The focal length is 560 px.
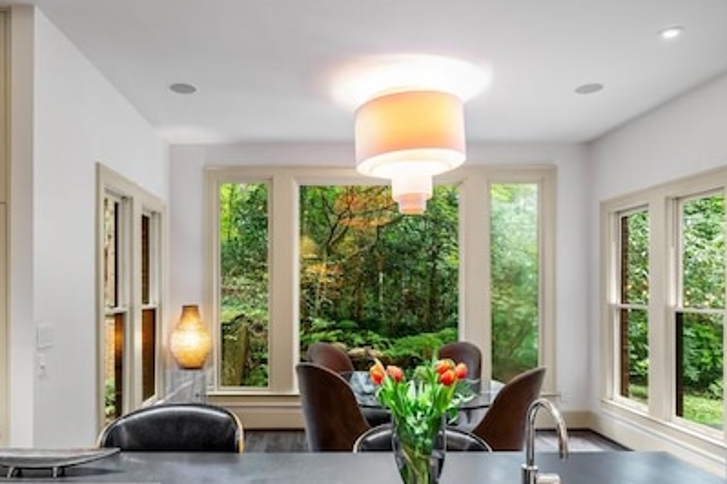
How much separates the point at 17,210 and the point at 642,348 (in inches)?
195

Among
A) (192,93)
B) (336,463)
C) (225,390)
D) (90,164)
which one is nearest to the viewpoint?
(336,463)

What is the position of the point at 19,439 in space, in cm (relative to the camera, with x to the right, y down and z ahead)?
(-172, 99, 257)

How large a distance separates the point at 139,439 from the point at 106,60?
2491 mm

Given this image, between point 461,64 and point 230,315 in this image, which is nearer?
point 461,64

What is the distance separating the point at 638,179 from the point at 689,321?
1.25m

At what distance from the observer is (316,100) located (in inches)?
167

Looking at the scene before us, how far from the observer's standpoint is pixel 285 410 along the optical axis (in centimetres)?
537

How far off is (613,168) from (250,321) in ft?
12.1

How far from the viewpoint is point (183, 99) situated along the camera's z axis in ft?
13.6

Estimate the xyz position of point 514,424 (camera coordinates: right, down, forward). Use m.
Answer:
(0.80, 0.99, 3.03)

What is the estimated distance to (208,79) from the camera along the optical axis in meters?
3.77

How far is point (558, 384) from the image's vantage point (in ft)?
18.6

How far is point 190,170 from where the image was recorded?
17.9 feet

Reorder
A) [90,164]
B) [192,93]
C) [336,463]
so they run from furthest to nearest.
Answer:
[192,93] > [90,164] > [336,463]

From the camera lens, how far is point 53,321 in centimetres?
282

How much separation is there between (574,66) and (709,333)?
223 centimetres

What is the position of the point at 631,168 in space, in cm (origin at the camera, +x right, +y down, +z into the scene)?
(228, -62, 513)

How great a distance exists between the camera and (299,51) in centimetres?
337

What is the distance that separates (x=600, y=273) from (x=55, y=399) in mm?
4808

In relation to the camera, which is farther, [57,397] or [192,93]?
[192,93]

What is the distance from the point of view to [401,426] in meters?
1.28

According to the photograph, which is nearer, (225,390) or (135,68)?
(135,68)
